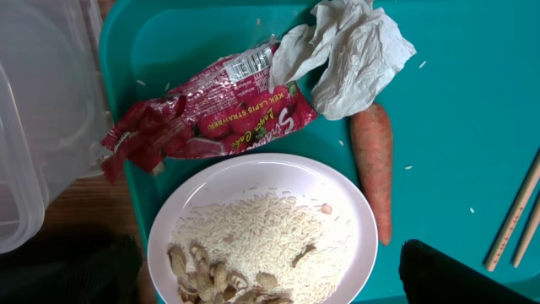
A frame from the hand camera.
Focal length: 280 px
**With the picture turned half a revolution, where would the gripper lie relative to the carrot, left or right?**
right

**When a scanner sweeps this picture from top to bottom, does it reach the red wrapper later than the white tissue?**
yes

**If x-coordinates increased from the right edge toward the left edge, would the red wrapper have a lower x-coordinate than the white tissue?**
no

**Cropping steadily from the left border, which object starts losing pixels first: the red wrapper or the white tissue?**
the red wrapper

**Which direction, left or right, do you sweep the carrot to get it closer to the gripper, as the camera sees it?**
left

